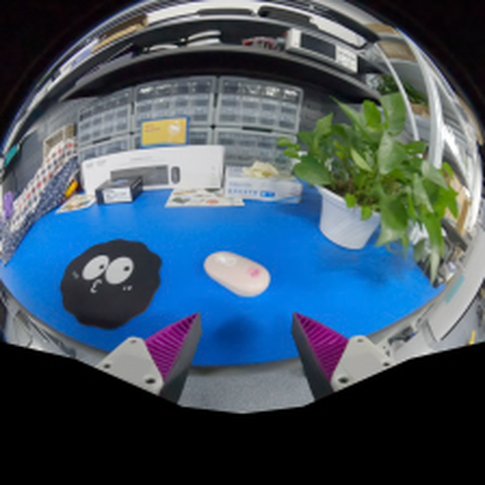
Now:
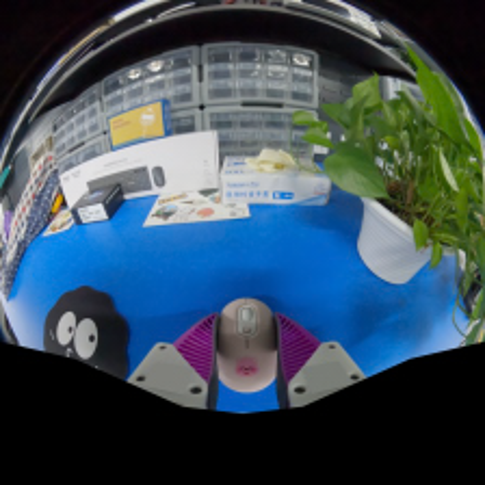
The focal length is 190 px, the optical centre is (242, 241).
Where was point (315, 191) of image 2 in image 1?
[290, 192]
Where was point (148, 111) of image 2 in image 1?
[175, 123]
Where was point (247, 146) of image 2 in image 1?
[243, 159]
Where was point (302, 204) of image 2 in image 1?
[280, 202]
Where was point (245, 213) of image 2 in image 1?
[241, 203]
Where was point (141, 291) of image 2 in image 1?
[171, 240]
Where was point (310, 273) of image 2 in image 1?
[285, 236]
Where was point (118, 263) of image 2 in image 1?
[147, 226]
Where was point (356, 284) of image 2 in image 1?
[317, 245]
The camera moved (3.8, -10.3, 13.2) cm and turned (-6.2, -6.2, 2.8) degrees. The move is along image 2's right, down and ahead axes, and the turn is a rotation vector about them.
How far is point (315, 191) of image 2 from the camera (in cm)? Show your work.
Same point in image 1: (290, 192)
Lens distortion: too large to triangulate
Depth ≈ 36.1 cm
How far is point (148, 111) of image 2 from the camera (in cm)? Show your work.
Same point in image 1: (175, 123)
Lens distortion: too large to triangulate
Depth ≈ 29.6 cm
